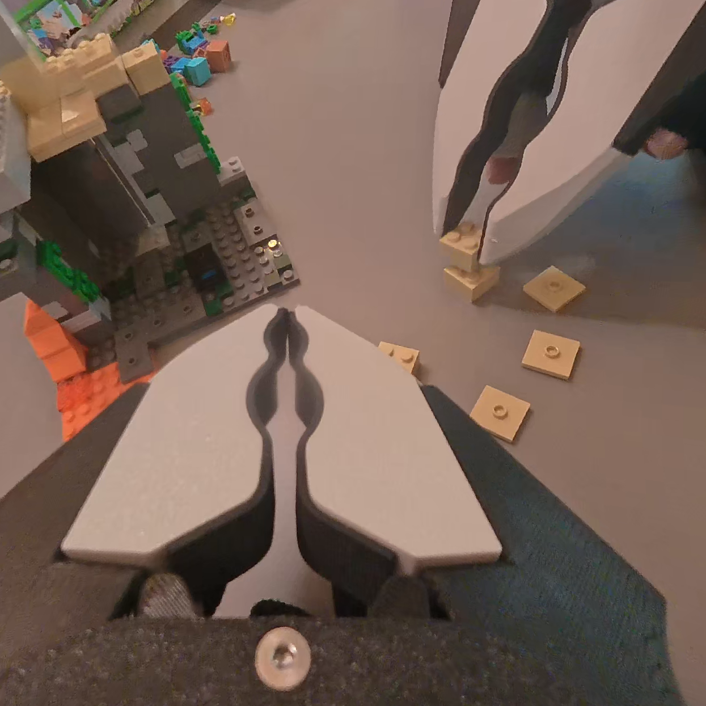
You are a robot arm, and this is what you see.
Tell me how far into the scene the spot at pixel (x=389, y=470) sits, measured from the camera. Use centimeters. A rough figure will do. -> 8
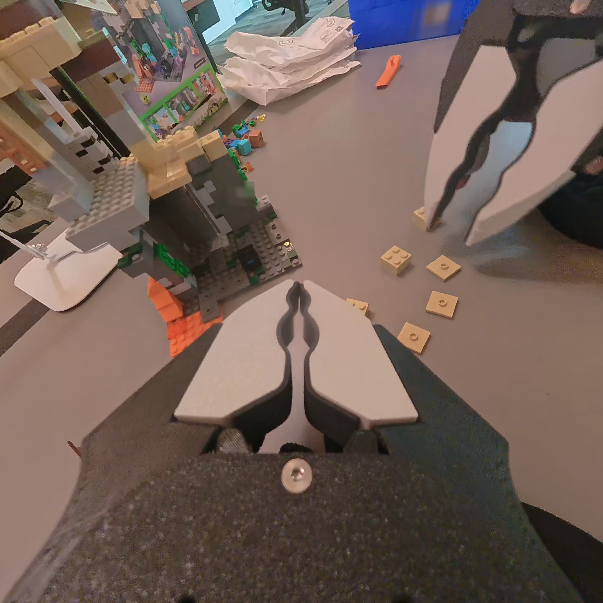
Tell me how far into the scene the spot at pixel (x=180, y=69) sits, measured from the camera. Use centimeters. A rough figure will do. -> 42
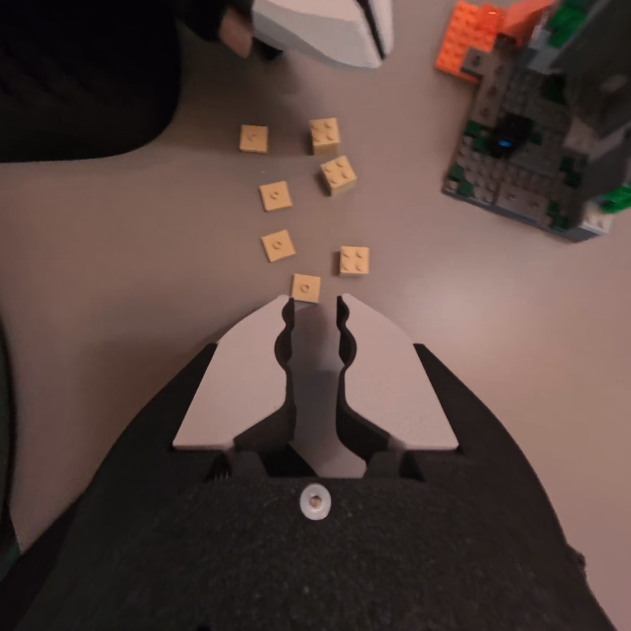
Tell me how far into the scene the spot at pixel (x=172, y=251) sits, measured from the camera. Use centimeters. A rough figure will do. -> 16
